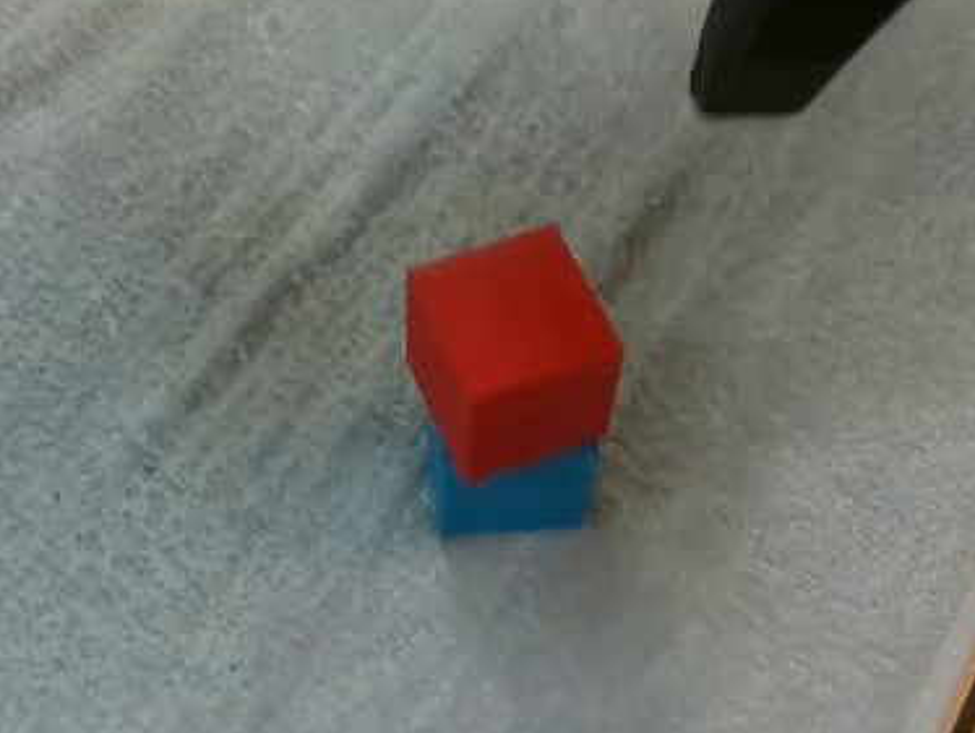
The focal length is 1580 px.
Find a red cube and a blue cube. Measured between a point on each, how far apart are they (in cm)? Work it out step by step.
Red cube: pixel (514, 350), depth ≈ 38.6 cm
Blue cube: pixel (514, 494), depth ≈ 44.1 cm
Difference in the image plane ≈ 3.4 cm
Depth difference = 44.1 − 38.6 = 5.5 cm
Total distance = √(difference in the image plane² + depth difference²) = √(3.4² + 5.5²) = 6.5 cm
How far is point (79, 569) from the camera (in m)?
0.46
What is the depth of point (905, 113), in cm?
56.6
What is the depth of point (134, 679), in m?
0.44
